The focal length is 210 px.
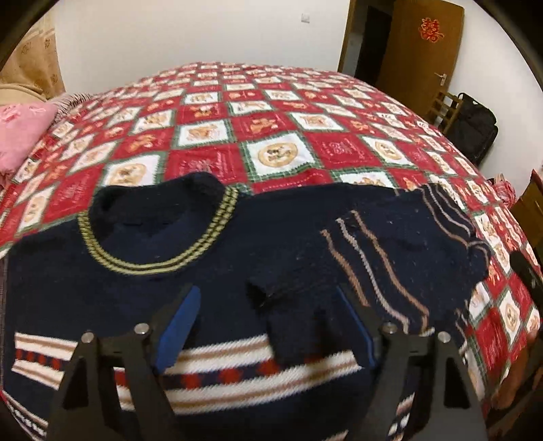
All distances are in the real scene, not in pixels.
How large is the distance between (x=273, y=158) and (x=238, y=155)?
0.04 metres

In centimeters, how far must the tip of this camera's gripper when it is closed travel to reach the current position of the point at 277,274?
1.7

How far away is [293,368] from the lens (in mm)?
110

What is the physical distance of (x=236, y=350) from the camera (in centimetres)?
11.5

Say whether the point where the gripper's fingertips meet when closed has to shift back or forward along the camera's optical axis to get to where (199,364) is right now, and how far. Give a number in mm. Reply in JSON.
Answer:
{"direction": "back", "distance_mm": 24}

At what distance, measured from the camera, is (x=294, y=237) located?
16.0 cm

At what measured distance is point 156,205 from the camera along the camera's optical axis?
0.574 ft

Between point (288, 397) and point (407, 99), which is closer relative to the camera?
point (288, 397)

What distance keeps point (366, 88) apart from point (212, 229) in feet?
2.78

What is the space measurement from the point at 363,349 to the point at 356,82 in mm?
979

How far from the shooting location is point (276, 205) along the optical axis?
0.18 m

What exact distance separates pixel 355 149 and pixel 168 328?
0.31 metres

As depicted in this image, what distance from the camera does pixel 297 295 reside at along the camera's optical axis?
0.452 ft

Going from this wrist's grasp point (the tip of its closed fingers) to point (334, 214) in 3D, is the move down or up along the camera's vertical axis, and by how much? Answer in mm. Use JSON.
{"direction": "up", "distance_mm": 50}

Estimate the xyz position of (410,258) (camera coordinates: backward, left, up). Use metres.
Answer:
(-0.146, -0.125, -0.023)

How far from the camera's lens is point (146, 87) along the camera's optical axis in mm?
519

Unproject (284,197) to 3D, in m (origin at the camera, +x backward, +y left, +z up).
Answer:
(-0.182, -0.017, 0.030)

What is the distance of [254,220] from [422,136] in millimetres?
558

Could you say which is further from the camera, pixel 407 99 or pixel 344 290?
pixel 407 99

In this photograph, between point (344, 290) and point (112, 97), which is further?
point (112, 97)

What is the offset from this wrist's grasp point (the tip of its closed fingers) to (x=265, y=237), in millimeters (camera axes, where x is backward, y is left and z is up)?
(-31, -1, 31)

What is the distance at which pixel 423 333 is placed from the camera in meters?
0.11

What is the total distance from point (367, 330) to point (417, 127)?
0.67 metres

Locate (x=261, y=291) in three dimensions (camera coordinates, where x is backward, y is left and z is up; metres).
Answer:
(-0.139, 0.002, -0.041)

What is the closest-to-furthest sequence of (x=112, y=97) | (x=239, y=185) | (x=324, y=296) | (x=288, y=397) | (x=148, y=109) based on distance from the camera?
(x=288, y=397) → (x=324, y=296) → (x=239, y=185) → (x=148, y=109) → (x=112, y=97)

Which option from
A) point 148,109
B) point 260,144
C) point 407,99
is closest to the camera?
point 260,144

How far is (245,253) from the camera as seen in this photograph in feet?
0.51
